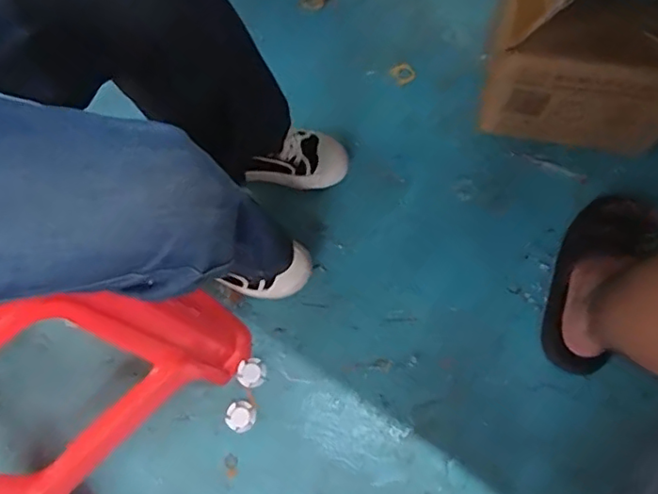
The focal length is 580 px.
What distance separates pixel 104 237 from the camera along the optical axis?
359 millimetres

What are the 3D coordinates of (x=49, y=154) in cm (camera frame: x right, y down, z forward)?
(-17.0, -5.6, 35.3)

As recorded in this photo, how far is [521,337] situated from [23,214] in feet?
2.22

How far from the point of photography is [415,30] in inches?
40.19

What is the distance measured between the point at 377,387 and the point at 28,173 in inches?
22.97

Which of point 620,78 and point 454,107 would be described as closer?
point 620,78

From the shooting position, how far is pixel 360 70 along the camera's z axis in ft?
3.29

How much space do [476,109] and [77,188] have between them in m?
0.72

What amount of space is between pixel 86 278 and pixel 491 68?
0.64 meters

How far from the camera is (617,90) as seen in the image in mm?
773

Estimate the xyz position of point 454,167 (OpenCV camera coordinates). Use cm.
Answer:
(19.8, -12.5, 91.4)

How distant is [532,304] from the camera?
2.751ft

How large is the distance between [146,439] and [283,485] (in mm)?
198

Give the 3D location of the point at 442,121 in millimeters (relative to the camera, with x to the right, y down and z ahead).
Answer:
(186, -206, 948)

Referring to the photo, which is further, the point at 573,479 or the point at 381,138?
the point at 381,138

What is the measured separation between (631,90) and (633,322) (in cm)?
41.6

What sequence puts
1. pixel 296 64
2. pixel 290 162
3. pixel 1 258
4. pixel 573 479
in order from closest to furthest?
pixel 1 258 < pixel 573 479 < pixel 290 162 < pixel 296 64

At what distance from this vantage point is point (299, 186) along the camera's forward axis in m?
0.89

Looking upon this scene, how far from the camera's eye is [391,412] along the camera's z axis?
2.624 ft

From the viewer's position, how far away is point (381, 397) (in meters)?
0.81

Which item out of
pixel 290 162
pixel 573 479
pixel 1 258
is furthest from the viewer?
pixel 290 162

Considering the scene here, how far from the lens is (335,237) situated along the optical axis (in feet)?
2.94
